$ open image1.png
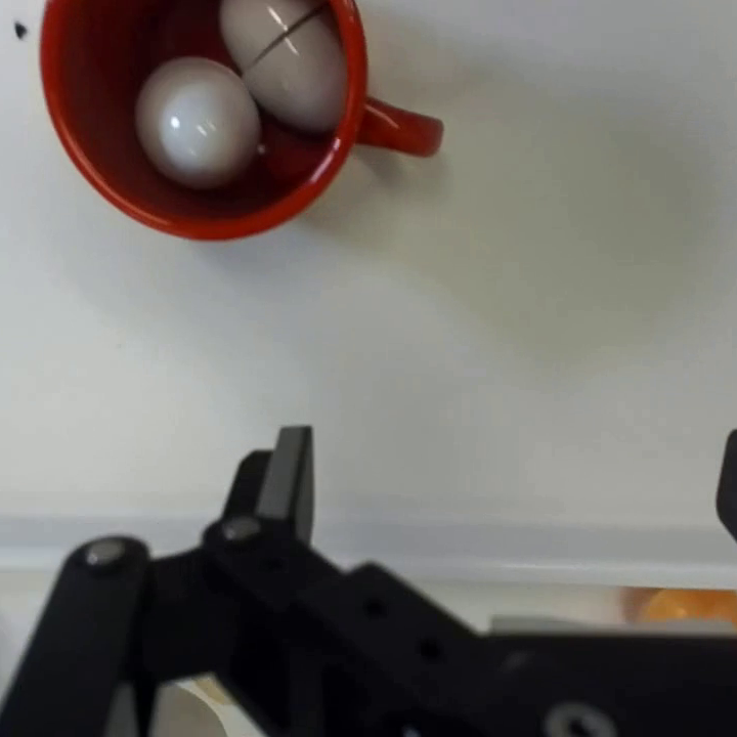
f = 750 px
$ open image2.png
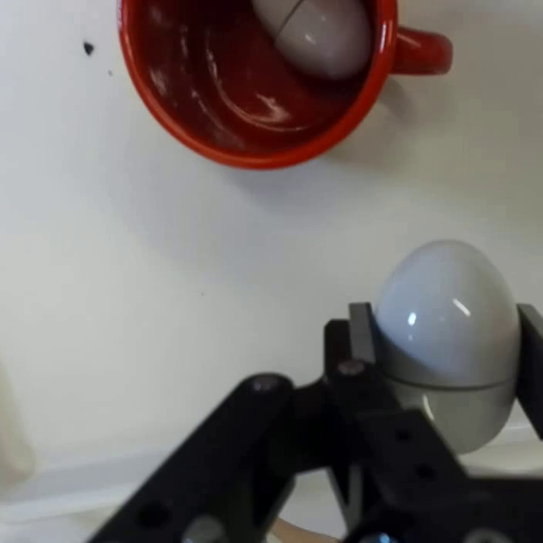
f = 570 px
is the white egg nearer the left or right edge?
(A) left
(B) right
(B) right
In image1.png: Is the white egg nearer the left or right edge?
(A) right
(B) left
(B) left
